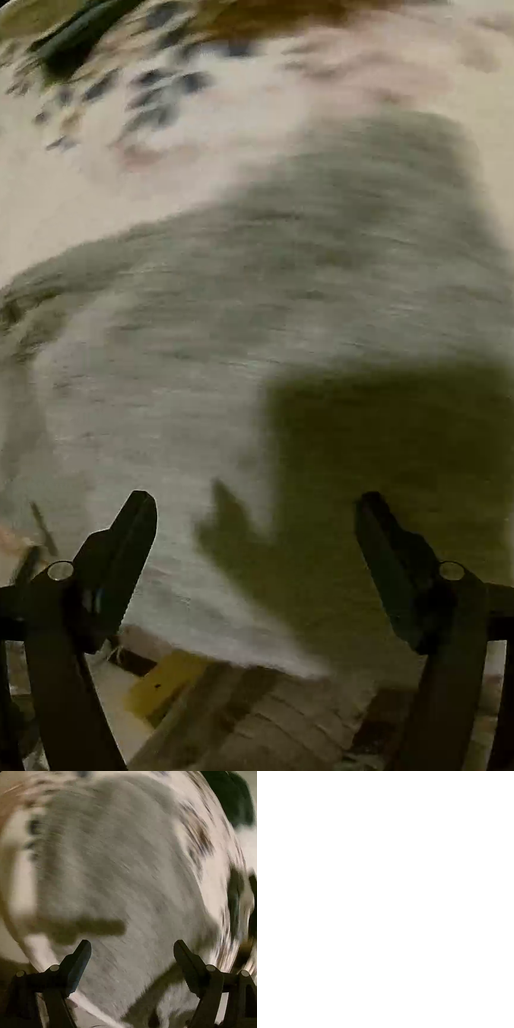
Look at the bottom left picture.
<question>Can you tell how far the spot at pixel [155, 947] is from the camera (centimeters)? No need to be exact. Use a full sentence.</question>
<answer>Relative to the camera, the spot at pixel [155, 947] sits at a depth of 22 centimeters.</answer>
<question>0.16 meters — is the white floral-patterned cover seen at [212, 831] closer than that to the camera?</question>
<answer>no</answer>
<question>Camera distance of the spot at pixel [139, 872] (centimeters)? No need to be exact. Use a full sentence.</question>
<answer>Along the camera's viewing axis, the spot at pixel [139, 872] is 20 centimeters out.</answer>
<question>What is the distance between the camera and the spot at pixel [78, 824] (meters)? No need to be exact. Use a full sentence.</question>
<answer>The spot at pixel [78, 824] is at a depth of 0.15 meters.</answer>
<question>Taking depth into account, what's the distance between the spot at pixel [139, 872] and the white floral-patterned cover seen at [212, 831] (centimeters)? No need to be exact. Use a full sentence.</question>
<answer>The direct distance between the spot at pixel [139, 872] and the white floral-patterned cover seen at [212, 831] works out to 45 centimeters.</answer>
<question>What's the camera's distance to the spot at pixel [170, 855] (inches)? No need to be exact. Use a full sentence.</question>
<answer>The distance from the camera to the spot at pixel [170, 855] is 9 inches.</answer>
